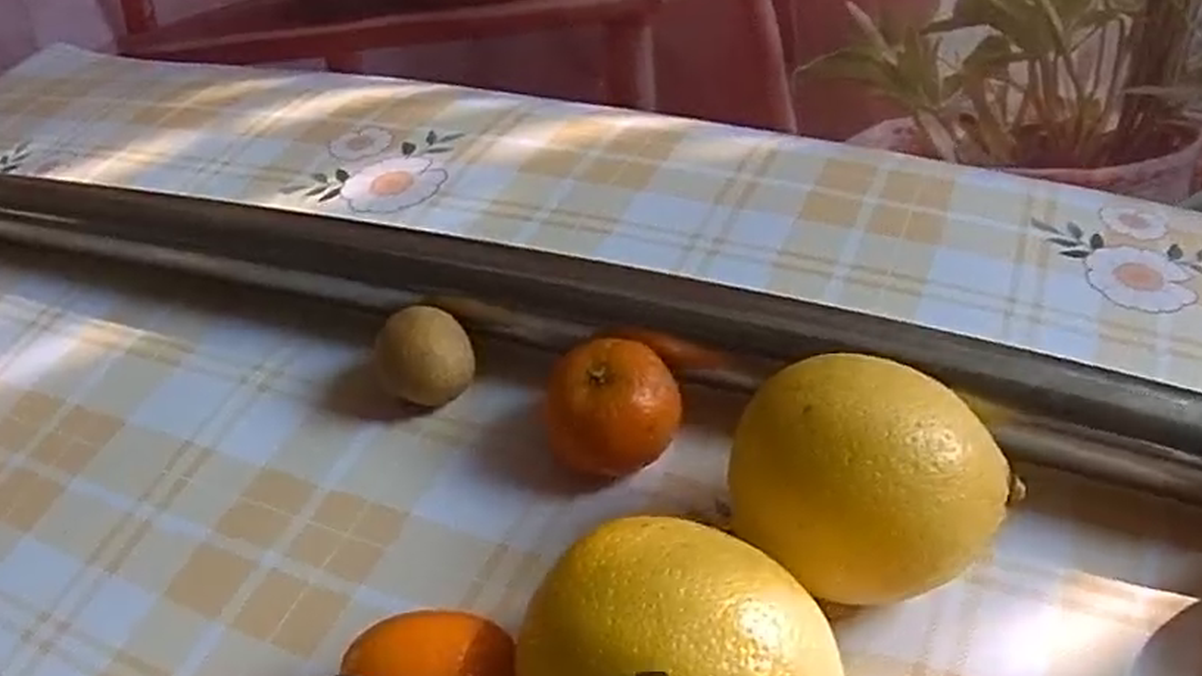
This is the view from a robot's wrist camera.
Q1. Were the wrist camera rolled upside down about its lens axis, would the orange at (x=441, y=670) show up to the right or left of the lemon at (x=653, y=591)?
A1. Right.

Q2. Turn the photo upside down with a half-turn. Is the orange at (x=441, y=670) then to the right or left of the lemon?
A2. Right.

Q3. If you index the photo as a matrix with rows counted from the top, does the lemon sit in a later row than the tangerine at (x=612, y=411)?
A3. Yes.

